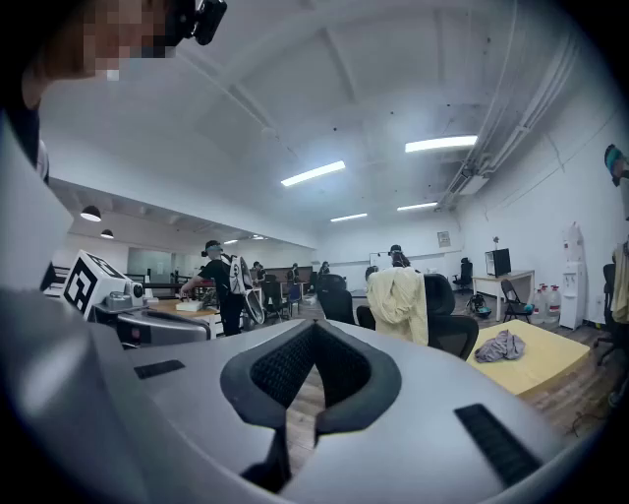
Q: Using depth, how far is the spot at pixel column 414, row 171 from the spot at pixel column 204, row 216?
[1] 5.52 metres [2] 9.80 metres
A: [1] 5.52 metres
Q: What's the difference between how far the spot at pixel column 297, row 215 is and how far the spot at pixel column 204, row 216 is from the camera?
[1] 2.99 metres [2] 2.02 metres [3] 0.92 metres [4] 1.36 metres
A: [1] 2.99 metres
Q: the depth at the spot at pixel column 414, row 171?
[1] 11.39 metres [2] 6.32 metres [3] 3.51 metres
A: [3] 3.51 metres
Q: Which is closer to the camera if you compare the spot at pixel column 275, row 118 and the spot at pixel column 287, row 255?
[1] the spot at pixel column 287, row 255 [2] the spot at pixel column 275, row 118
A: [2] the spot at pixel column 275, row 118
